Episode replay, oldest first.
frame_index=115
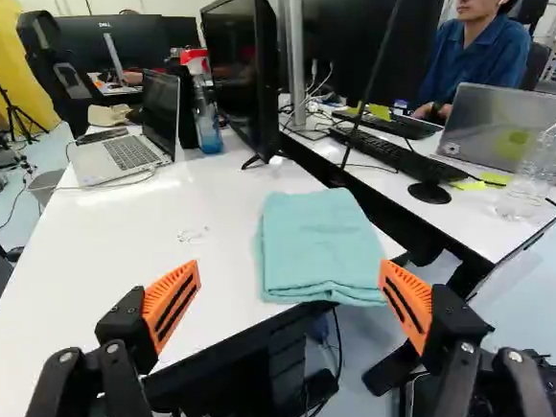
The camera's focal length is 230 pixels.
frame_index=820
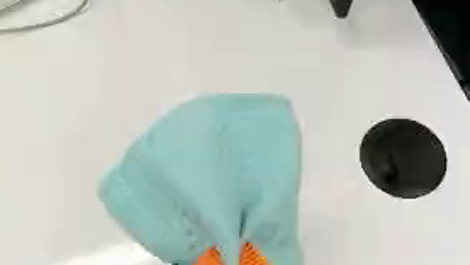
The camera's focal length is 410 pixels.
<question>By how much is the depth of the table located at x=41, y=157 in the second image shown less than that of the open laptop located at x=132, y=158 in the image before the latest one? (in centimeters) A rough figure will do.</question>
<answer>23</answer>
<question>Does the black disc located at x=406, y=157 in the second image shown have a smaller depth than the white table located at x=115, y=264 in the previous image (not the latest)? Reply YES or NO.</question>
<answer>NO.</answer>
